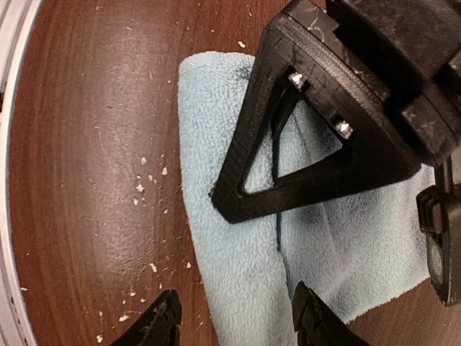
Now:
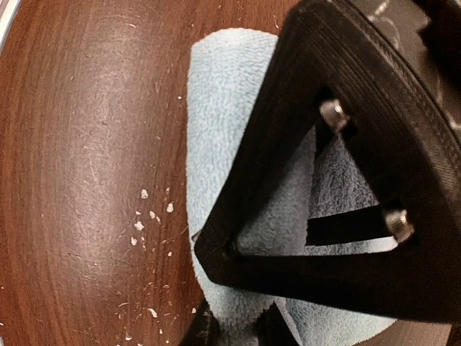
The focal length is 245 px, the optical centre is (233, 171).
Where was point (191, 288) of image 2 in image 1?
[185, 243]
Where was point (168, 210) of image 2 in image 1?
[163, 173]
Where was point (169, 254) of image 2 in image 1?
[165, 211]
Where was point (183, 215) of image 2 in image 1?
[175, 177]
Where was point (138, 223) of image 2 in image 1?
[139, 185]
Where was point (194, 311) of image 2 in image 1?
[188, 265]
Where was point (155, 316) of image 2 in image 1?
[155, 270]
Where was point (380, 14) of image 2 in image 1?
moved
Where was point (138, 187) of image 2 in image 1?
[138, 156]
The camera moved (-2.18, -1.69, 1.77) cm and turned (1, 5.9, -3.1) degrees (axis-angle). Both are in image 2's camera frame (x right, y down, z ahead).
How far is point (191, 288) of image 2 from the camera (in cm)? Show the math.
In image 1: (185, 243)
Lens distortion: too large to triangulate
Depth by eye ≈ 11.0 cm
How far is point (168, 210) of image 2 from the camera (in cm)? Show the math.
In image 1: (163, 173)
Lens distortion: small
Without the rotation = (163, 173) rotated by (-1, -5.9, 3.1) degrees = (135, 173)
Shift in y = 173 - 210 = -37 px
Pixels from centre = 173 - 171 = 2 px
Depth = (focal length × move down - pixels from centre × move ahead) / shift = (245 × (-1.69) - 2 × 1.77) / (-37) = (-414.05 - 3.54) / (-37) = -417.59 / (-37) = 11.3 cm
